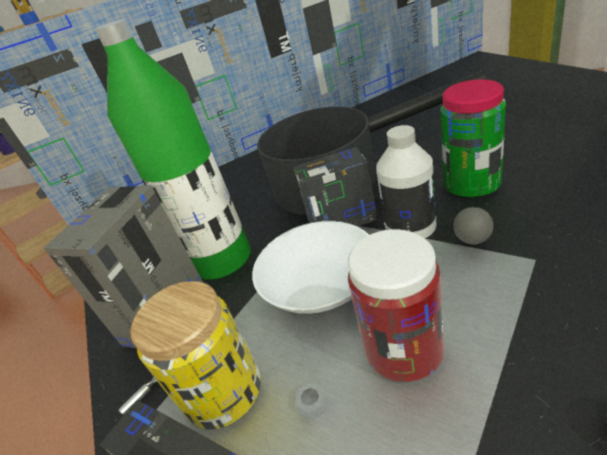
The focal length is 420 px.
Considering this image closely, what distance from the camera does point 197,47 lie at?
2.334 ft

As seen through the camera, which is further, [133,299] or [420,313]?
[133,299]

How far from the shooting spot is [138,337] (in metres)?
0.330

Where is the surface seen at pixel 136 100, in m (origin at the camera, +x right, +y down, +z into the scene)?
(-0.167, -0.127, 0.418)

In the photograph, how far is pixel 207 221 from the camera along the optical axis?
50.7cm

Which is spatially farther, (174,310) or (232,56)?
(232,56)

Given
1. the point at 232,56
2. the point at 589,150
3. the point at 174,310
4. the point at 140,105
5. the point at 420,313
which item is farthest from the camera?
the point at 232,56

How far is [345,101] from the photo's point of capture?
89.0 centimetres

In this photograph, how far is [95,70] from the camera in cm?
65.9

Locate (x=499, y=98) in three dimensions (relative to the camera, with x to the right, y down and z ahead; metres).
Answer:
(0.228, -0.150, 0.486)

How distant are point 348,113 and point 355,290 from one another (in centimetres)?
40.6

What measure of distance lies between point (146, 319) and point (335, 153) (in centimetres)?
32.6

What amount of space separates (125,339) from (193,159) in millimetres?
223

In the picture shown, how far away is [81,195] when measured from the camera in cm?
73.5

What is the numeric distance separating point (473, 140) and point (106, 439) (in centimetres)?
49.6

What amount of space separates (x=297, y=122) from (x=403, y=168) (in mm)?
283

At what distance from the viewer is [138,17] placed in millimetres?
653

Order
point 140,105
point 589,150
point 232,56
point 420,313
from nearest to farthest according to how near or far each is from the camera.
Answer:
point 420,313
point 140,105
point 589,150
point 232,56

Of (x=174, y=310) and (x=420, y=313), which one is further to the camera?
(x=174, y=310)

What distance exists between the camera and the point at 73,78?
0.651 m

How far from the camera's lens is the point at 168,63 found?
70.1cm

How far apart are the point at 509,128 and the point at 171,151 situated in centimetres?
53.8

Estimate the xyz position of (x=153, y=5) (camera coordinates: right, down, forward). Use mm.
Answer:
(-235, -348, 654)
